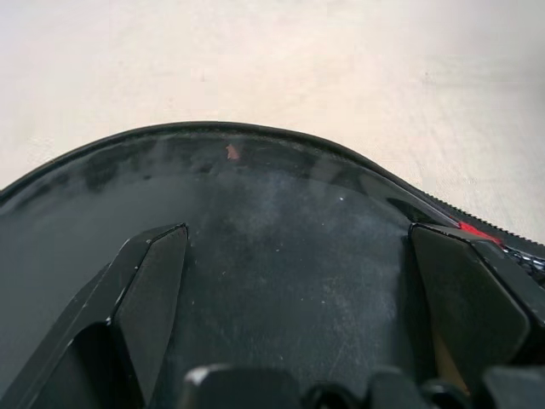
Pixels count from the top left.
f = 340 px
Does the gap between the lens and pixel (346, 343) exceed 6.9 inches?
[A] Yes
[B] No
Answer:
[B] No
Which is farther out, pixel (193, 226) or pixel (241, 355)?
[A] pixel (193, 226)
[B] pixel (241, 355)
Answer:
[A] pixel (193, 226)
farther from camera: pixel (196, 195) or pixel (123, 267)?
[A] pixel (196, 195)
[B] pixel (123, 267)
Answer:
[A] pixel (196, 195)
I'd like the distance from the camera to pixel (5, 220).
[A] 9.8 inches
[B] 4.9 inches
Answer:
[B] 4.9 inches
Pixel (122, 208) — depth?
[A] 4.7 inches
[B] 2.6 inches
Answer:
[A] 4.7 inches
